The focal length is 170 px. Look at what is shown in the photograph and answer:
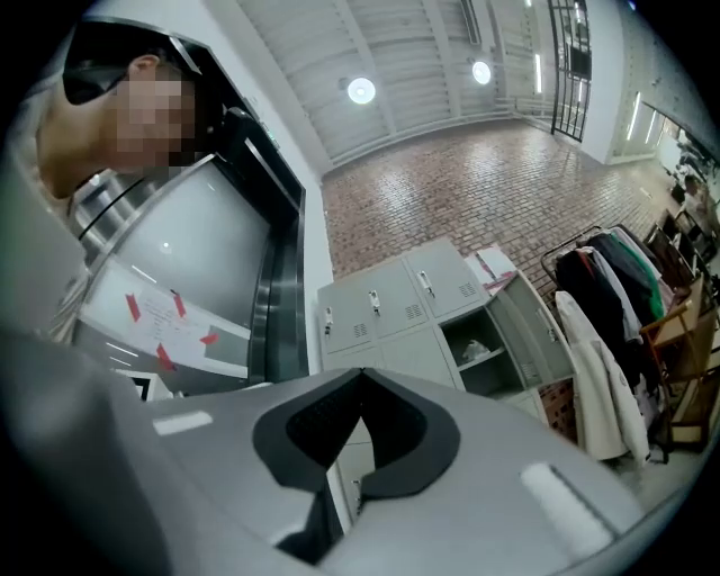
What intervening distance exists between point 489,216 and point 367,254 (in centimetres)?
127.5

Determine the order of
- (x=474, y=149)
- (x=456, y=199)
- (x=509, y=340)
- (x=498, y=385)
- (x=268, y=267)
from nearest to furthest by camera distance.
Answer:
(x=509, y=340) → (x=498, y=385) → (x=268, y=267) → (x=456, y=199) → (x=474, y=149)

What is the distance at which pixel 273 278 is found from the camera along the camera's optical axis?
3.348 ft

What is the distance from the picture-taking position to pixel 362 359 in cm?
76.9

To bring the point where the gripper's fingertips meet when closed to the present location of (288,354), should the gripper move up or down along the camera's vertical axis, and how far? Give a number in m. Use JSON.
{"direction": "down", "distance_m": 0.263}

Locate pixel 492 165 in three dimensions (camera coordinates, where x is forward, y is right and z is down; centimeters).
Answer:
(167.1, 175.7, -162.2)

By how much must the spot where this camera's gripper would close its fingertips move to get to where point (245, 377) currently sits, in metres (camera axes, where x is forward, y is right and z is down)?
(0.492, -0.495, 0.343)

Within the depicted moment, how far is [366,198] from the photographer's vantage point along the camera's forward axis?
217.0 cm

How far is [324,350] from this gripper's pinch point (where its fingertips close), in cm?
83.0

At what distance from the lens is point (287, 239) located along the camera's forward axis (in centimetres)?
119.6

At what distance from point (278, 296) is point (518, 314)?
1148 millimetres

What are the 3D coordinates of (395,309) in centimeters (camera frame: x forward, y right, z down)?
(83.7, 16.8, 12.1)

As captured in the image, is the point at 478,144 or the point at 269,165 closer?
the point at 269,165

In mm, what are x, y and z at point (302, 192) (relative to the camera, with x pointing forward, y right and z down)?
(1594, -626, -972)

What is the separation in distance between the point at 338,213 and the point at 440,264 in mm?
1783

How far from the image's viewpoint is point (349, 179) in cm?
269.7

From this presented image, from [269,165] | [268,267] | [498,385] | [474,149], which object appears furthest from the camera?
[474,149]

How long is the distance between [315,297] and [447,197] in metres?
1.75

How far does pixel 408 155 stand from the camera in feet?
8.07

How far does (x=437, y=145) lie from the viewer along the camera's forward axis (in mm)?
2376

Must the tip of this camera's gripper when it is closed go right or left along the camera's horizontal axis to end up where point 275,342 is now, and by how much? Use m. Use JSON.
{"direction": "left", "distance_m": 0.425}

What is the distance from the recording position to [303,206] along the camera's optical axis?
4.812 ft

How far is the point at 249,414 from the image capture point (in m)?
0.05

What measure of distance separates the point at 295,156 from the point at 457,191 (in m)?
2.39

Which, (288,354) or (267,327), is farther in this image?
(267,327)

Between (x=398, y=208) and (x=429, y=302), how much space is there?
1420 millimetres

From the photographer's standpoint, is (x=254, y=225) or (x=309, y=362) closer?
(x=309, y=362)
